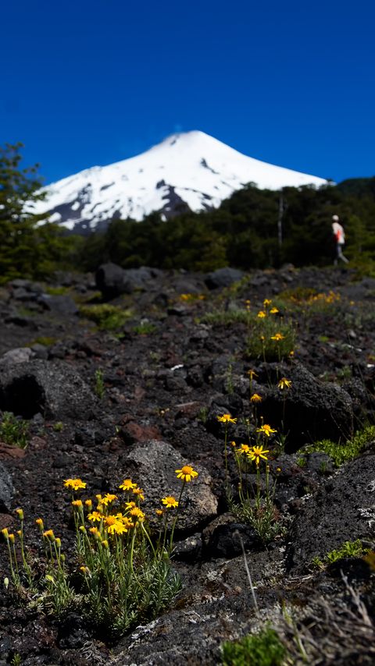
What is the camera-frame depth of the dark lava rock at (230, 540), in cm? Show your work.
Opposite edges: (204, 554), (257, 536)
True size parallel to the image plane ≈ 38.4 cm
Size in the image = sqrt((257 - 204)^2 + (554 - 536)^2) = 56 px
Focal length ≈ 460 px
Distance = focal length * true size / size in the image = 460 * 38.4 / 56 = 315.4 cm
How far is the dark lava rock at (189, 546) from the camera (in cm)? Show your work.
Opposite edges: (191, 535), (191, 563)
True size parallel to the image plane ≈ 19.7 cm
Size in the image = 563 - 535 = 28 px
Distance = focal length * true size / size in the image = 460 * 19.7 / 28 = 323.6 cm
